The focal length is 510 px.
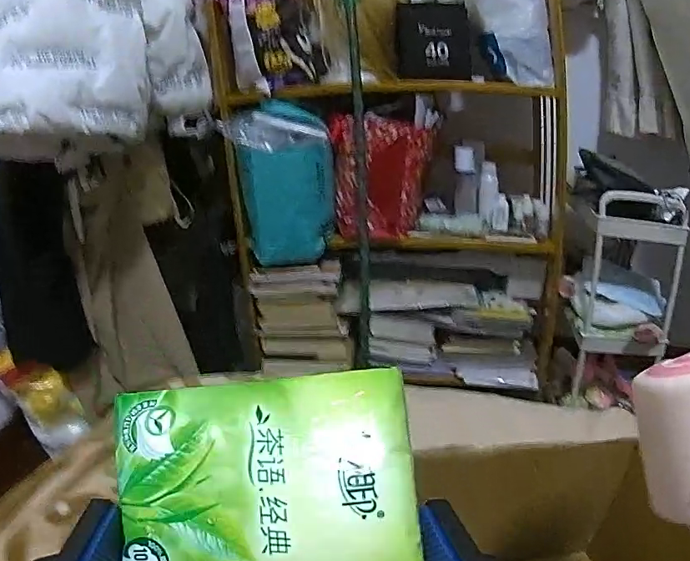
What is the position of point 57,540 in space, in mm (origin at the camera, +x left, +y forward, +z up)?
(230, 330, -205)

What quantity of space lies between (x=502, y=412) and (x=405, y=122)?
67.1cm

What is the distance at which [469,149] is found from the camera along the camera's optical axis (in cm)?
107.3

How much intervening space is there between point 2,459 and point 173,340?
564 mm

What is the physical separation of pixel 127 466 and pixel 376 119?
962mm

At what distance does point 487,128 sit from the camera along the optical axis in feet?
4.000

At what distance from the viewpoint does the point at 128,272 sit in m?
1.029

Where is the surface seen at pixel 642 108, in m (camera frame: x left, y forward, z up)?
(-0.675, 0.978, 0.413)

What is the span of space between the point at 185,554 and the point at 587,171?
0.983 m

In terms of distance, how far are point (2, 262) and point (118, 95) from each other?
1.435 feet

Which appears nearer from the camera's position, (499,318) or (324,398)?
(324,398)

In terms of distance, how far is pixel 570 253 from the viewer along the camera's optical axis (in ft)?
3.442

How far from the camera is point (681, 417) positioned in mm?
132

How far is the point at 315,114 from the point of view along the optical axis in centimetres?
101.5

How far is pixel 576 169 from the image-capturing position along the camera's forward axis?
3.293 feet

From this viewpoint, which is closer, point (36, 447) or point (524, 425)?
point (524, 425)

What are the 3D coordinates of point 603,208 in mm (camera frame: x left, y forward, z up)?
(-459, 830, 144)

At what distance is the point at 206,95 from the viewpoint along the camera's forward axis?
0.935 meters

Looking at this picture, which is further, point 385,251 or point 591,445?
point 385,251

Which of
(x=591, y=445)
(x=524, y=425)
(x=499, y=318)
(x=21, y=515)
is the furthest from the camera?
(x=499, y=318)

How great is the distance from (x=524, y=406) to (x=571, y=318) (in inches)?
21.72

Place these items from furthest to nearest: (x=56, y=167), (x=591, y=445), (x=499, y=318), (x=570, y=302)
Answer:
(x=499, y=318)
(x=570, y=302)
(x=56, y=167)
(x=591, y=445)

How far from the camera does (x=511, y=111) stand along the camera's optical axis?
118.9 cm
